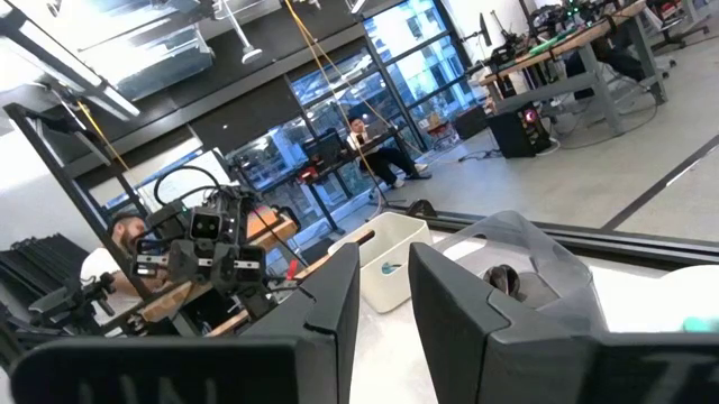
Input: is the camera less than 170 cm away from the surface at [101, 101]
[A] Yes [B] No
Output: [B]
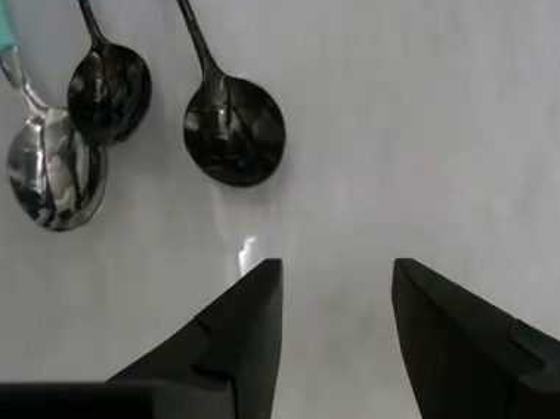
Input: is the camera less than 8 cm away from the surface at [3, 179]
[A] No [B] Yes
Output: [A]
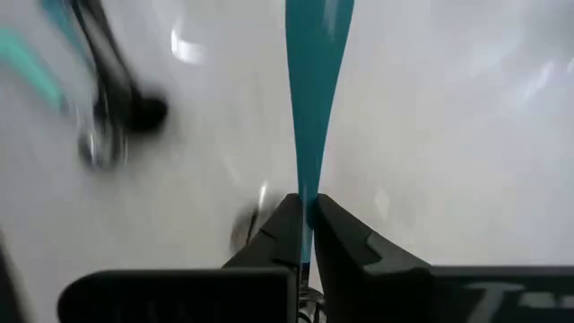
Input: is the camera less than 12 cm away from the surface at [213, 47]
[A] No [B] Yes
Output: [A]
